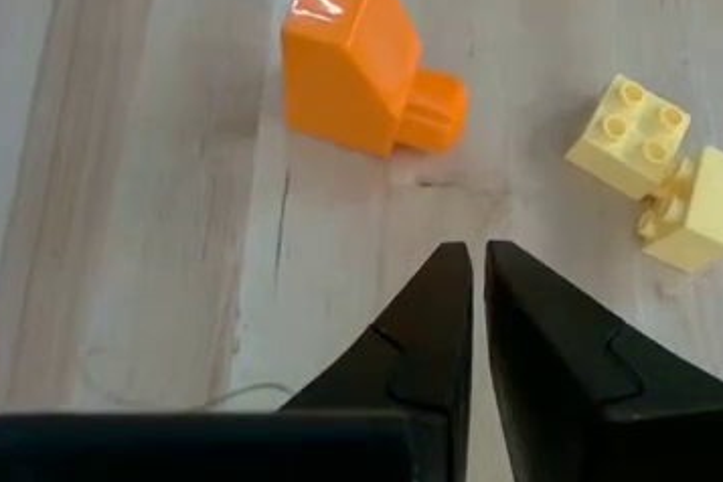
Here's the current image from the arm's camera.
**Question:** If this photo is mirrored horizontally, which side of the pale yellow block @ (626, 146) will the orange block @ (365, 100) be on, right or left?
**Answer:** right

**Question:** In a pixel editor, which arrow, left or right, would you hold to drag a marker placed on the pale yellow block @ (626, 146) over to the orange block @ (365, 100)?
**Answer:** left

